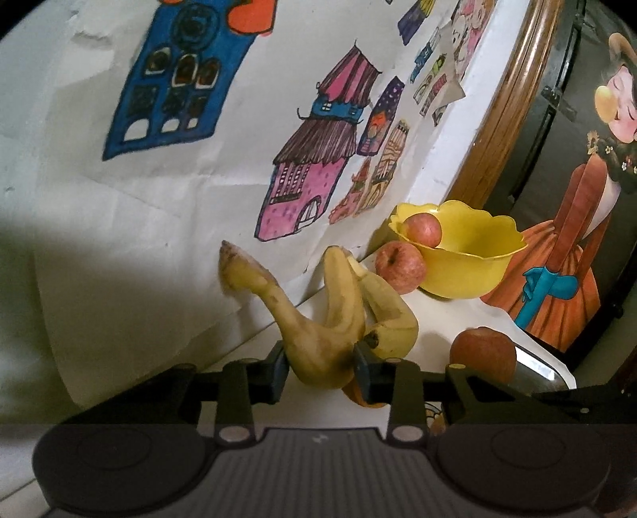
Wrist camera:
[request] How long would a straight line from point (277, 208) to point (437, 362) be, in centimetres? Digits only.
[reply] 22.5
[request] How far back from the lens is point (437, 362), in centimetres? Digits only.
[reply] 27.1
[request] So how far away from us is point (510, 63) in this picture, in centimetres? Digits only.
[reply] 38.0
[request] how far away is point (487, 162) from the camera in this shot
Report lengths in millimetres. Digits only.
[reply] 474
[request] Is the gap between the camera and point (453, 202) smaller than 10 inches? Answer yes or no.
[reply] no
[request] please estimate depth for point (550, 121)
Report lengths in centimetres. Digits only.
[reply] 54.3
